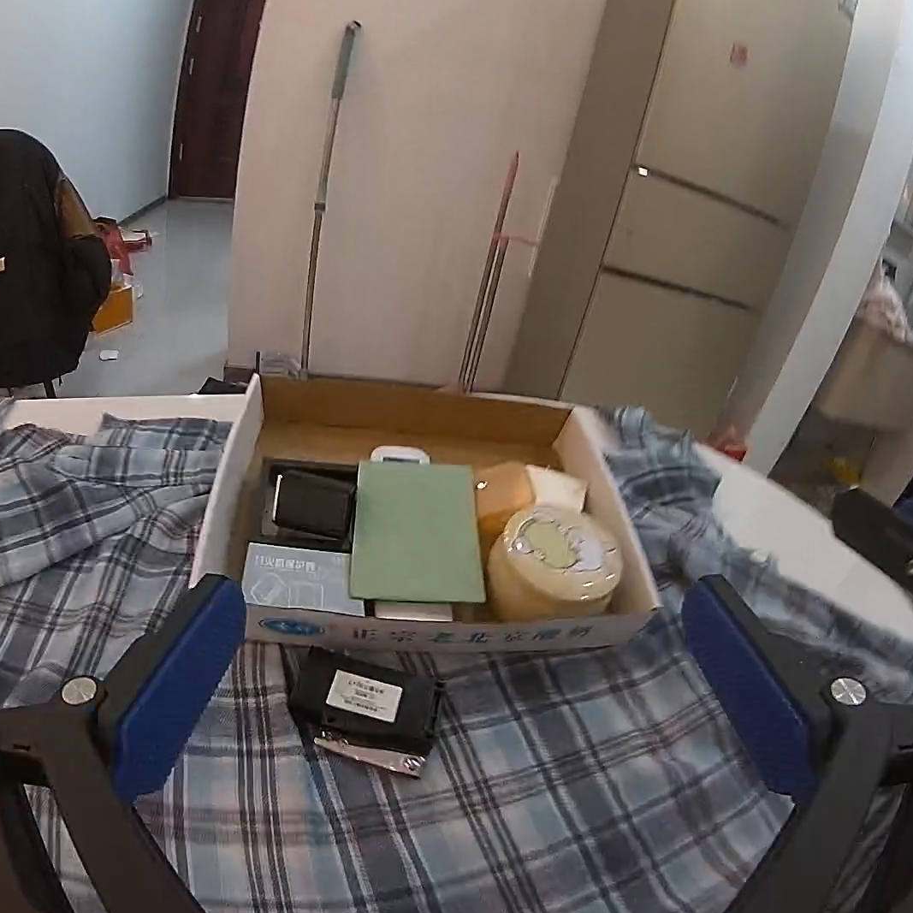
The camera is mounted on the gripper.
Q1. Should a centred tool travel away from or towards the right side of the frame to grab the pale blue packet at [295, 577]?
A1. away from

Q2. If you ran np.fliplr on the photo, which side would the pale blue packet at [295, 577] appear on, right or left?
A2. right

